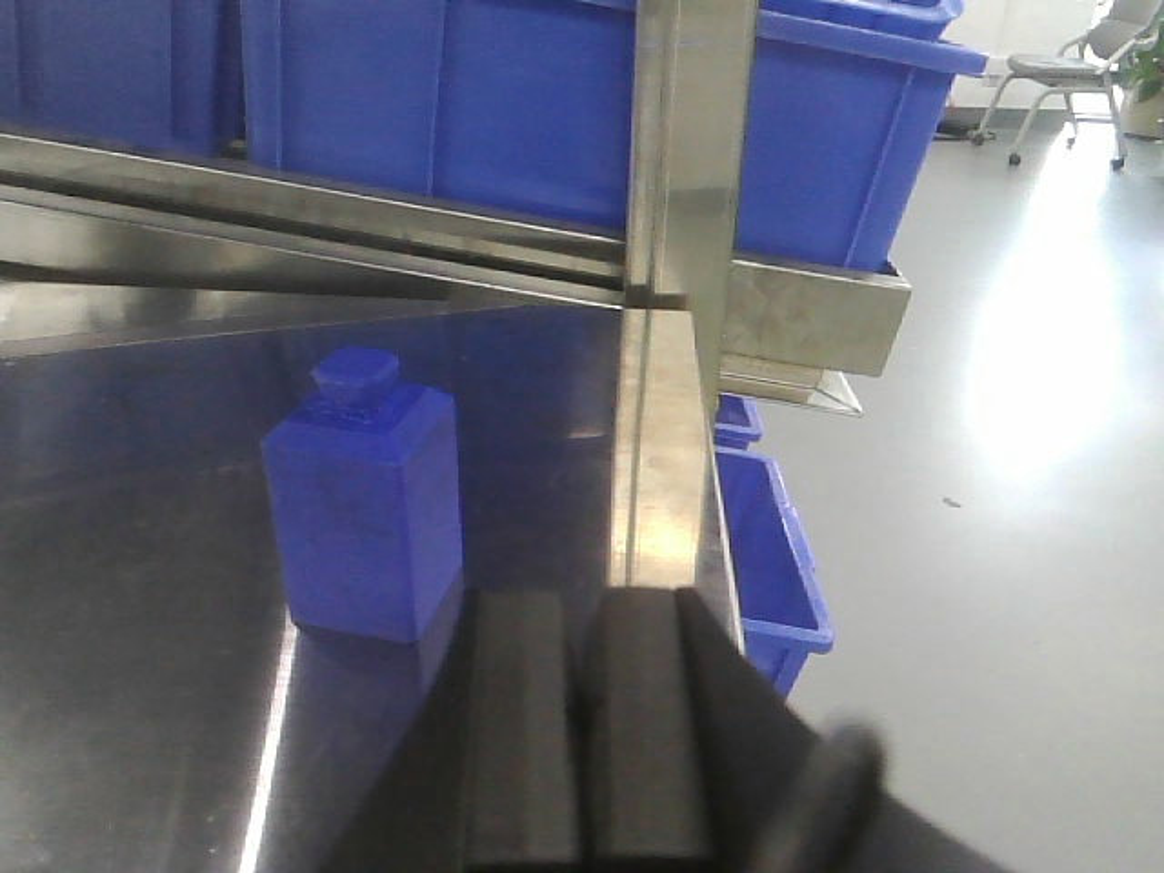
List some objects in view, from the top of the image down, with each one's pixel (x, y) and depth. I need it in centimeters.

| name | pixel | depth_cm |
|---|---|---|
| blue plastic bin | [153, 75] | 63.3 |
| blue plastic bin | [522, 106] | 58.3 |
| blue bottle | [362, 482] | 26.5 |
| blue plastic bin | [786, 619] | 103.5 |

